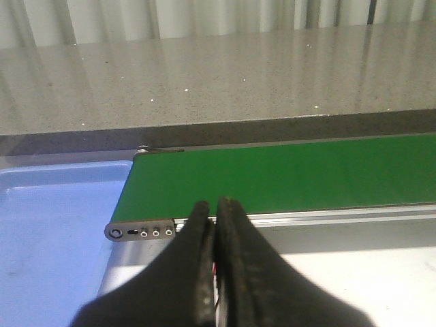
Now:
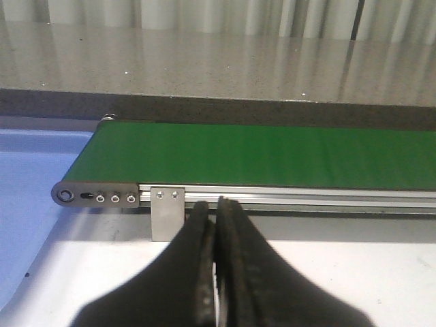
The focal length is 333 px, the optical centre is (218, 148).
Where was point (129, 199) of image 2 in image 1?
[167, 233]
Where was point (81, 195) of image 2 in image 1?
[128, 232]
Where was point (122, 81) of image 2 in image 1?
[149, 111]
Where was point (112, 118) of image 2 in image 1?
[145, 150]
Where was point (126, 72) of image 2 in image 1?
[152, 99]
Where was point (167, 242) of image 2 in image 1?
hidden
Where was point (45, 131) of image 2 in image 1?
[89, 163]
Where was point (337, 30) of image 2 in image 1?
[353, 15]
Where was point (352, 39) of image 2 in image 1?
[369, 23]
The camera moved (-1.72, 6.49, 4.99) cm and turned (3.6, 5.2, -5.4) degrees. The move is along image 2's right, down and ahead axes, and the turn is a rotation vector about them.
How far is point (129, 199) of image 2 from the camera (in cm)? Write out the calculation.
Same point in image 1: (167, 233)
Lens distortion: small
With the camera's turn undone = (167, 233) rotated by (-3.6, -5.2, 5.4) degrees = (125, 251)
Parallax in y = 251 - 199 = 52 px
Pixels from centre = 251 - 148 = 103 px
Depth = (focal length * move down - pixels from centre * move ahead) / parallax = (333 * 6.49 - 103 * 4.99) / 52 = (2161.17 - 513.97) / 52 = 1647.2 / 52 = 31.7 cm
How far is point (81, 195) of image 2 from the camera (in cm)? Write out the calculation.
Same point in image 1: (128, 232)
Lens distortion: small
With the camera's turn undone = (128, 232) rotated by (-3.6, -5.2, 5.4) degrees = (84, 247)
Parallax in y = 247 - 195 = 52 px
Pixels from centre = 247 - 148 = 99 px
Depth = (focal length * move down - pixels from centre * move ahead) / parallax = (333 * 6.49 - 99 * 4.99) / 52 = (2161.17 - 494.01) / 52 = 1667.16 / 52 = 32.1 cm
